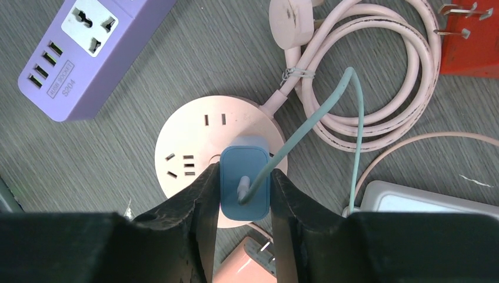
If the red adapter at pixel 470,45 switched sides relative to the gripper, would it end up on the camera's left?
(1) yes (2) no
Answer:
(1)
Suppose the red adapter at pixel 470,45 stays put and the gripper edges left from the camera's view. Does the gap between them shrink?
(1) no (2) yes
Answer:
(1)
